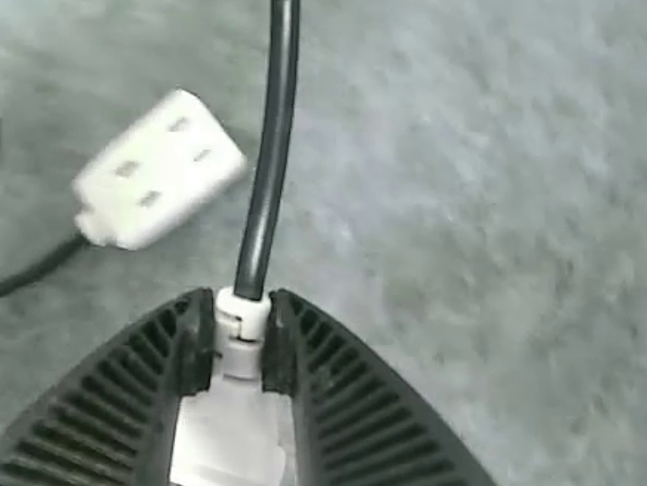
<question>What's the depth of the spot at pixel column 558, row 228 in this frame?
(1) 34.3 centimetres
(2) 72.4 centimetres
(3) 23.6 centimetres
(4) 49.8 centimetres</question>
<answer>(3) 23.6 centimetres</answer>
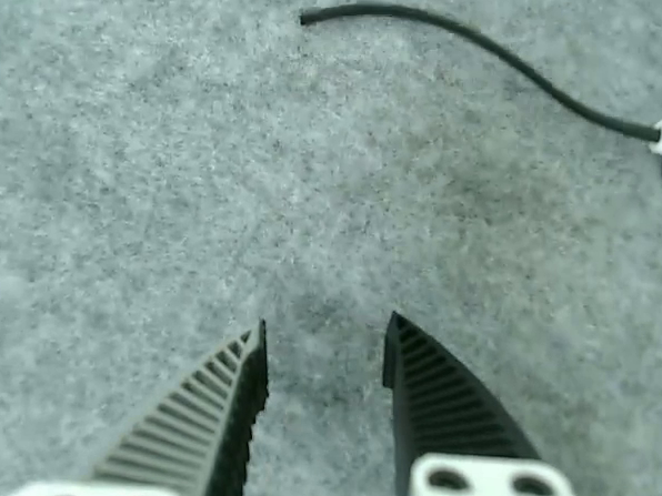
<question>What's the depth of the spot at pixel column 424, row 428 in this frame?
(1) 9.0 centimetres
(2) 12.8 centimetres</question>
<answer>(1) 9.0 centimetres</answer>
